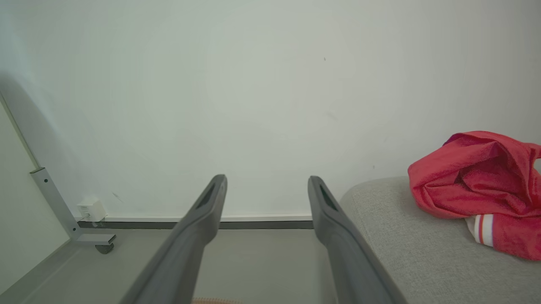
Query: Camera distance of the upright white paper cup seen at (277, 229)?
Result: This photo doesn't show any upright white paper cup.
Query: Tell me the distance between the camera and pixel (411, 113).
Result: 59 cm.
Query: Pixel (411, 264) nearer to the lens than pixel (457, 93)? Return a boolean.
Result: True
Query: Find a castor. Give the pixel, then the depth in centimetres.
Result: (105, 248), 81 cm
